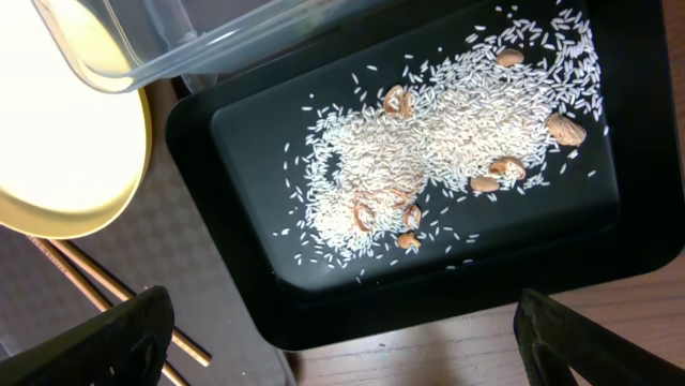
Distance from camera to the surface at (425, 20): does it exceed 480 mm?
A: Yes
B: No
Answer:
B
If I'm looking through this camera, how far away is the surface at (462, 180)?
A: 131 mm
B: 236 mm
Answer:
B
Depth check: which is nearer the camera, the surface at (254, 245) or the surface at (630, 23)?
A: the surface at (254, 245)
B: the surface at (630, 23)
Answer:
B
Quick one: depth of the surface at (378, 356)?
A: 519 mm
B: 293 mm
Answer:
B
If I'm looking through this camera, how far away is the surface at (415, 130)?
A: 475 mm
B: 227 mm
C: 109 mm
Answer:
B
Now find how far the surface at (425, 20) is from the surface at (378, 356).
A: 453 mm
B: 146 mm
C: 257 mm
Answer:
C
